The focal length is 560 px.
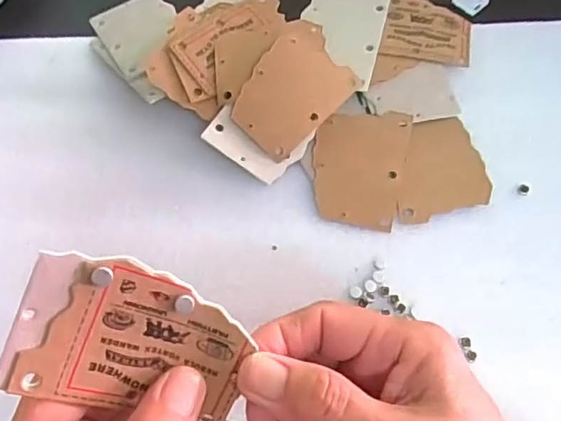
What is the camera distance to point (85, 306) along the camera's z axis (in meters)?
0.19

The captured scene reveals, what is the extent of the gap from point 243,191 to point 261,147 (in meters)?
0.03

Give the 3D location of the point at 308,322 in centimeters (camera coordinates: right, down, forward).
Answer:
(1.1, 4.3, 21.7)

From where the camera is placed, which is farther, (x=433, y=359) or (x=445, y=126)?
(x=445, y=126)

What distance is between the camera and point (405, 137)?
35.3 centimetres

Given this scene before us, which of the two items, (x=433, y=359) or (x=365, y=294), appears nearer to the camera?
(x=433, y=359)

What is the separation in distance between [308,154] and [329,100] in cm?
3.6

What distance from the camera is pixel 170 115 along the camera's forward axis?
34.6 cm

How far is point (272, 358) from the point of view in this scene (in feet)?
0.67

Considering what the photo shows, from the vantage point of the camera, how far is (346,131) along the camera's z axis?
35.3 cm

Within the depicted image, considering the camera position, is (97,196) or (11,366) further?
(97,196)

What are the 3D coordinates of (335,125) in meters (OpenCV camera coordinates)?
(0.034, -0.053, 0.354)

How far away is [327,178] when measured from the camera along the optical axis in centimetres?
34.2

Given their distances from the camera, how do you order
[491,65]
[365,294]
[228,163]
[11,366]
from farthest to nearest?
[491,65]
[228,163]
[365,294]
[11,366]

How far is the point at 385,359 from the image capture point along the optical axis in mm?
210

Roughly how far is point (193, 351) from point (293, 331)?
3.9cm

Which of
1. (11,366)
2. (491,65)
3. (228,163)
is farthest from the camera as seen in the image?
(491,65)

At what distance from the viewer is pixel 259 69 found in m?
0.35

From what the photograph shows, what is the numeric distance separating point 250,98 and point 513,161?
0.541 ft

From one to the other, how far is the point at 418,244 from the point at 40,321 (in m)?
0.21

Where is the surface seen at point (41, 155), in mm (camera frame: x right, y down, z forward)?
(-148, -34, 341)

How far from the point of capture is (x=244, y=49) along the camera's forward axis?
1.172 ft

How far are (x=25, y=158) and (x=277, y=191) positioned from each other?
157 millimetres
